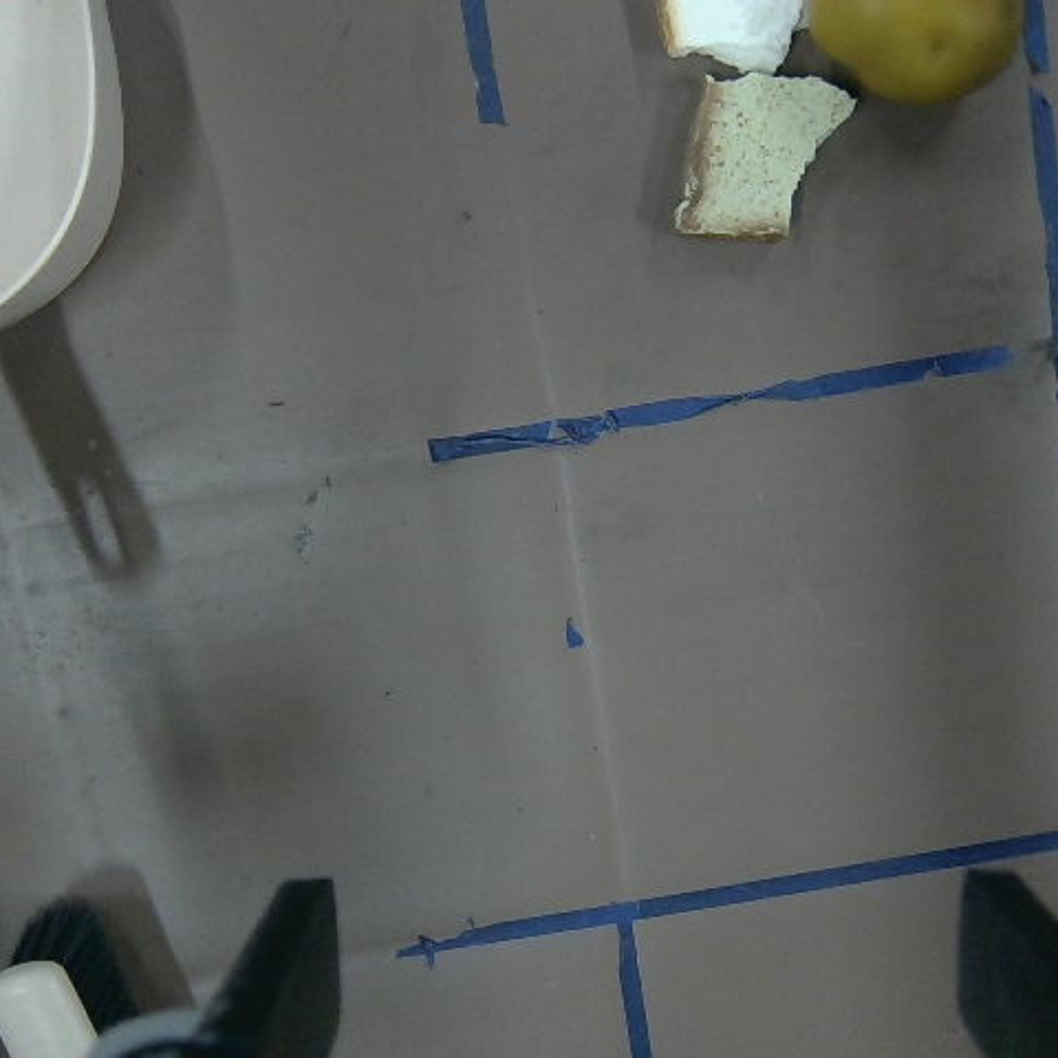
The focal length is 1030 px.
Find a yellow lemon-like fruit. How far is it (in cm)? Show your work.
Position in the image: (911, 49)
Opposite edges: (825, 51), (1012, 51)
Apparent size = 1012 - 825 = 187 px
Real size ≈ 7.2 cm
Depth = focal length × real size / apparent size = 1030 × 7.2 / 187 = 39.7 cm
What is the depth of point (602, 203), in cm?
44.9
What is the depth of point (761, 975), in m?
0.51
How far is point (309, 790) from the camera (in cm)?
49.0
